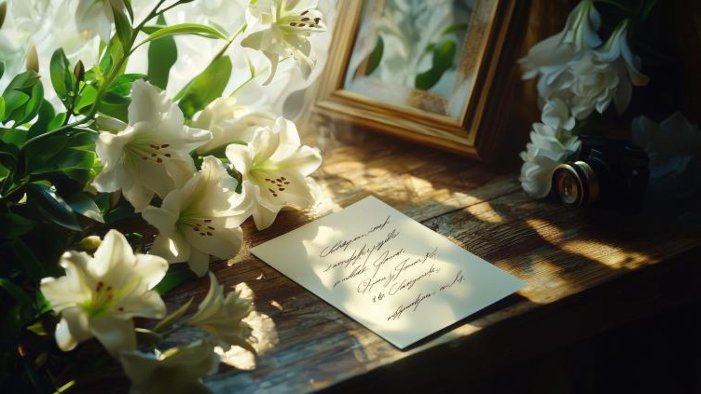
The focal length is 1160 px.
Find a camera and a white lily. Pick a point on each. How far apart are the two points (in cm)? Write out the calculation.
Camera: at (604, 176), depth ≈ 98.1 cm
White lily: at (146, 148), depth ≈ 83.5 cm
Offset across the image ≈ 36.2 cm
Depth offset = 98.1 - 83.5 = 14.6 cm
Total distance = √(offset across the image² + depth offset²) = √(36.2² + 14.6²) = 39.0 cm
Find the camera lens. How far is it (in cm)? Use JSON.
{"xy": [575, 184], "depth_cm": 99.1}
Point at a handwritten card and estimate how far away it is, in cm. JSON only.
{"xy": [387, 270], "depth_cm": 92.3}
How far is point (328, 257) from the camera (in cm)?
94.1
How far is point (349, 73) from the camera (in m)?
1.122
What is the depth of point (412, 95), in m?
1.104
